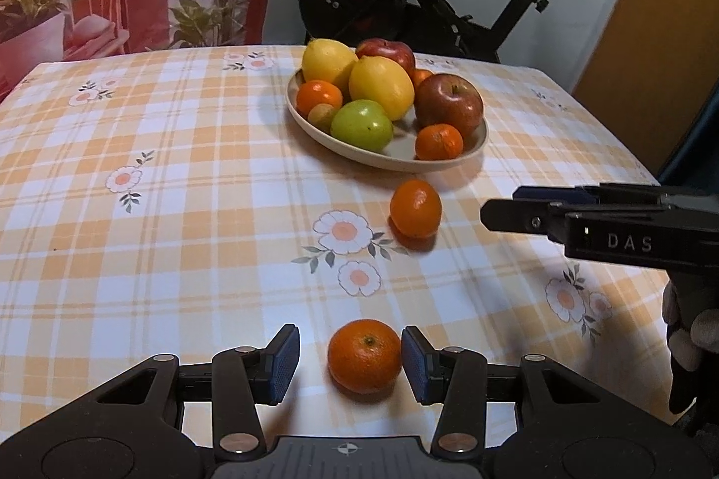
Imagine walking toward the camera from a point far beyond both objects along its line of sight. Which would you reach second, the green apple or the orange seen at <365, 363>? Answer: the orange
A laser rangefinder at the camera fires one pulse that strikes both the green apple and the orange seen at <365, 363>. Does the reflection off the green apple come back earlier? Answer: no
